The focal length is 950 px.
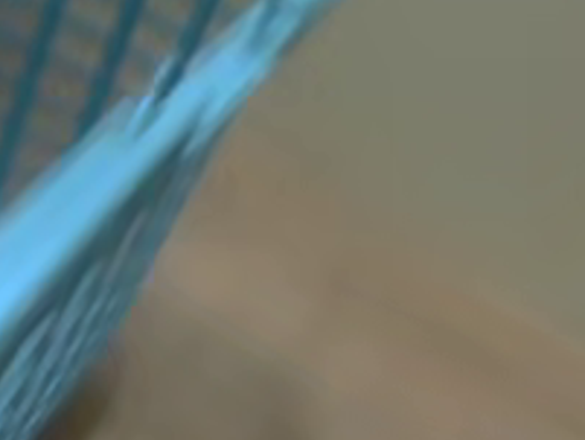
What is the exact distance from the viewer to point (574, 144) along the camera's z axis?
0.71m

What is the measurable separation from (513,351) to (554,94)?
21.9 centimetres

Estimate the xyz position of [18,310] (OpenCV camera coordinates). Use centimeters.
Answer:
(-5.3, 1.9, 20.9)

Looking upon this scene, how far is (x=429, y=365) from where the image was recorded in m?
0.72

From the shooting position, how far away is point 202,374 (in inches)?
24.45

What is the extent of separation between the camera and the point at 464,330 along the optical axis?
774 millimetres

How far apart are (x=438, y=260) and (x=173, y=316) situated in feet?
0.79

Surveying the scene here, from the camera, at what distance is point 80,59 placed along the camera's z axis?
0.52 metres

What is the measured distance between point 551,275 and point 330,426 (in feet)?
0.81

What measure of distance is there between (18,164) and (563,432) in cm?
42.7

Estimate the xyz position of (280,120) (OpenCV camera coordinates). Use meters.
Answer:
(-0.006, -0.081, 0.807)

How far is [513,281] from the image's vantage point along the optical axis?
77.0 centimetres

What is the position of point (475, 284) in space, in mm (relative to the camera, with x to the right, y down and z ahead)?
(154, 54, 786)

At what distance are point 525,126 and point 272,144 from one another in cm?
21.7

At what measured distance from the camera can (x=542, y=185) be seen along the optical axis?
2.395 feet

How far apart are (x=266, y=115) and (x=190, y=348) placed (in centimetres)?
24.5

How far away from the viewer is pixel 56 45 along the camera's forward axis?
51.4 centimetres

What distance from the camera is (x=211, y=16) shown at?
0.49m
